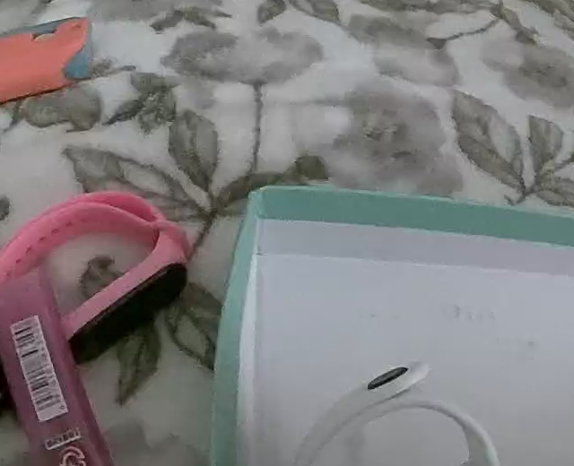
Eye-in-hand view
Let me check the distance from the surface at (x=482, y=369) to the surface at (x=539, y=239). (Unit: meters) Digits only.
0.051

Can you tell how far the surface at (x=482, y=369) is from the camera? (Unit: meters) Digits only.
0.161

Looking at this photo, what's the depth of the surface at (x=435, y=72)? (Unit: meters) Digits only.
0.254

quick q: the surface at (x=524, y=293) farther from cam than the surface at (x=80, y=412)?
Yes.

